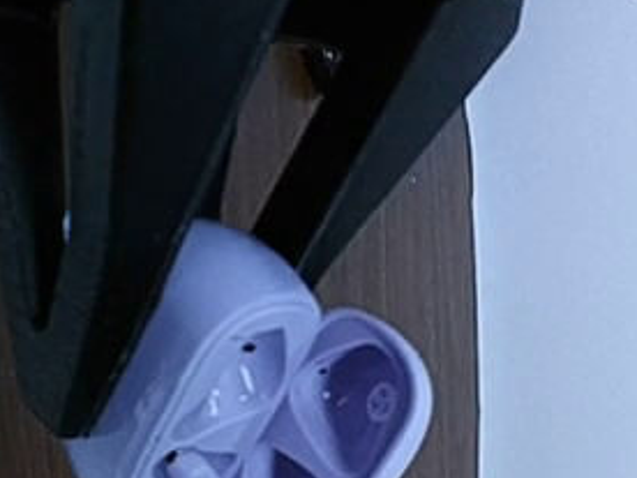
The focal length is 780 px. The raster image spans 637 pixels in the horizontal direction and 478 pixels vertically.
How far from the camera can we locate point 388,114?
0.320 ft

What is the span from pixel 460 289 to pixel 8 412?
499 millimetres

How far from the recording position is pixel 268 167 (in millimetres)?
482

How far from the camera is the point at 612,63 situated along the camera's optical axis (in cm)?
71.0

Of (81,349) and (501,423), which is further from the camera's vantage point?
(501,423)

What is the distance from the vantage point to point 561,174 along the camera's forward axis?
74.6 cm

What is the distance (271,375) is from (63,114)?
0.145 feet

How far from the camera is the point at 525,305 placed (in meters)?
0.778

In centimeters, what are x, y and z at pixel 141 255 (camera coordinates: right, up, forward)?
(-1.9, -0.2, 8.5)

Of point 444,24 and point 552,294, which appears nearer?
point 444,24

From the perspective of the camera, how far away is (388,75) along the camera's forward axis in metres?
0.096

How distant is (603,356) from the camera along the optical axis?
739 mm

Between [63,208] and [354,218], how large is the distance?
0.128 feet

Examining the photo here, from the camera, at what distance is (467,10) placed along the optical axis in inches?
3.75

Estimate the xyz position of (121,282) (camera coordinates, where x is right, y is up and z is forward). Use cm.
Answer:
(-2.2, -0.5, 8.6)

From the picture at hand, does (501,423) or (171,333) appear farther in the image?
(501,423)

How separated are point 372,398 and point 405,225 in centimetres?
53.9

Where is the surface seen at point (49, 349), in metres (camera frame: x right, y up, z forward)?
(-0.034, -0.015, 0.096)

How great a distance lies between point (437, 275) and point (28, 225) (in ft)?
2.001

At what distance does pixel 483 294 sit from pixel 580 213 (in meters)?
0.131

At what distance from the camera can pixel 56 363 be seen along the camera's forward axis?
9.5 cm
